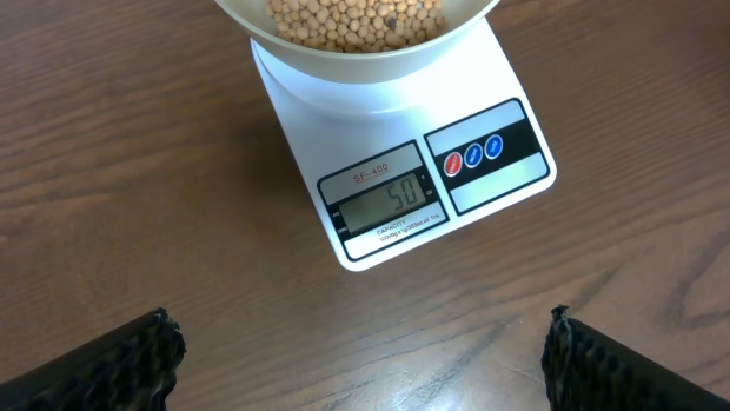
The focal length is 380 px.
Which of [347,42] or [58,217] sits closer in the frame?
[347,42]

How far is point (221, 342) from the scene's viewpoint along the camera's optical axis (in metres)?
0.243

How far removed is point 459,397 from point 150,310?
20.6cm

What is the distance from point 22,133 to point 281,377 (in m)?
0.241

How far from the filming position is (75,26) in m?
0.271

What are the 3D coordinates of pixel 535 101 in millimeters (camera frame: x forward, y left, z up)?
(269, -121, 74)

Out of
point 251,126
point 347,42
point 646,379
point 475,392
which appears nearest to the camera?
point 646,379

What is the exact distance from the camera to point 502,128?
244mm

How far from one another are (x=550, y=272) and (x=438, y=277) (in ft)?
0.245

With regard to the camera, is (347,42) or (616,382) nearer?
(616,382)

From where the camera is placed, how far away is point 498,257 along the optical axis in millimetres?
254

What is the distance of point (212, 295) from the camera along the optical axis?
0.247 metres

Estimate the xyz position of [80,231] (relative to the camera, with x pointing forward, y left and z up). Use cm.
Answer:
(25.1, 18.8, -1.7)

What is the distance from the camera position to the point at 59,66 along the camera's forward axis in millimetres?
267

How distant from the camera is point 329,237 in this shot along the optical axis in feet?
0.832

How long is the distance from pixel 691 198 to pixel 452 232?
0.168 meters

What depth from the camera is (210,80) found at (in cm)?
26.7

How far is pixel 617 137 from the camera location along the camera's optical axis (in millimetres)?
266

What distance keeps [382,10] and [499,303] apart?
19.6cm

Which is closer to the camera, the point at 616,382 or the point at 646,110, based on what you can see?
the point at 616,382

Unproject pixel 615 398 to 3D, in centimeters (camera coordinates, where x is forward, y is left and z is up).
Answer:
(7.1, -4.7, -3.6)

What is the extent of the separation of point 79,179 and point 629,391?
0.309m

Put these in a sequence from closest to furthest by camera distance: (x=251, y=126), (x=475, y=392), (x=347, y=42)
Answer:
(x=347, y=42), (x=475, y=392), (x=251, y=126)
